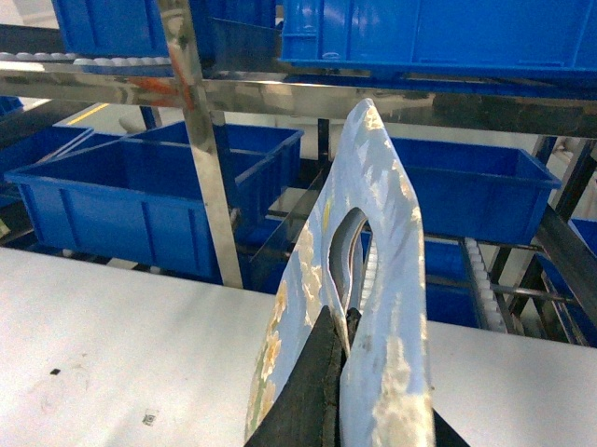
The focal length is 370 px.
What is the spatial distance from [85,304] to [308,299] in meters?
0.639

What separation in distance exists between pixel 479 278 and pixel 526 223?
209mm

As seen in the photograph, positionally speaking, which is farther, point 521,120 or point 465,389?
point 465,389

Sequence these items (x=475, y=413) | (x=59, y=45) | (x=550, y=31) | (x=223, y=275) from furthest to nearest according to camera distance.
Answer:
1. (x=59, y=45)
2. (x=223, y=275)
3. (x=475, y=413)
4. (x=550, y=31)

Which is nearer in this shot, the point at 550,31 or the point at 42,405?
the point at 550,31

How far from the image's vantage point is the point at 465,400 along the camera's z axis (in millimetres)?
487

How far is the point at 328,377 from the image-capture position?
7.2 cm

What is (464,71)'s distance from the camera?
35.7cm

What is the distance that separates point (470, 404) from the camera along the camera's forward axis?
48.2cm

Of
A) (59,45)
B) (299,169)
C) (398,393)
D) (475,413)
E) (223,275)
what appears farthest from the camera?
(299,169)

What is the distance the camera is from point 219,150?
492 millimetres

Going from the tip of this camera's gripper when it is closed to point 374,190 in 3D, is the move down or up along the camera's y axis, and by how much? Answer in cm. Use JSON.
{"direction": "up", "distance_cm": 3.2}

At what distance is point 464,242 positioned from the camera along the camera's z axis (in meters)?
0.925

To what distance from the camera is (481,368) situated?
20.60 inches

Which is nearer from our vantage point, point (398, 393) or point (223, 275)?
point (398, 393)

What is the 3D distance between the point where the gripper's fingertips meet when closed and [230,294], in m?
0.566

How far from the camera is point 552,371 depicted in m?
0.518

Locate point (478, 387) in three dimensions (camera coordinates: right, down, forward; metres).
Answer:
(0.232, 0.212, 0.501)

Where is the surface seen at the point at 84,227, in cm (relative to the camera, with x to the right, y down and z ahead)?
(-45.8, -0.7, 76.8)

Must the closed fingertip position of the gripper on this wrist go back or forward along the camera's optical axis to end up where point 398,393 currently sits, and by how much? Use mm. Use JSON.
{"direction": "back", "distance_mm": 39}

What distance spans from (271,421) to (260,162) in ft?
2.718

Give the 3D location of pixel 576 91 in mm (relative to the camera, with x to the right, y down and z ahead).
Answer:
(269, -139, 369)

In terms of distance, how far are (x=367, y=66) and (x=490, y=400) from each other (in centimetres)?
44.3

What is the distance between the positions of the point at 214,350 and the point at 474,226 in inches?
26.94

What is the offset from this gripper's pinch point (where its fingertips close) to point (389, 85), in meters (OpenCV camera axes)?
(0.080, -0.179, 0.295)

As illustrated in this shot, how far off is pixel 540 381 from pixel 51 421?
64.9 cm

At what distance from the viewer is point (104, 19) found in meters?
0.736
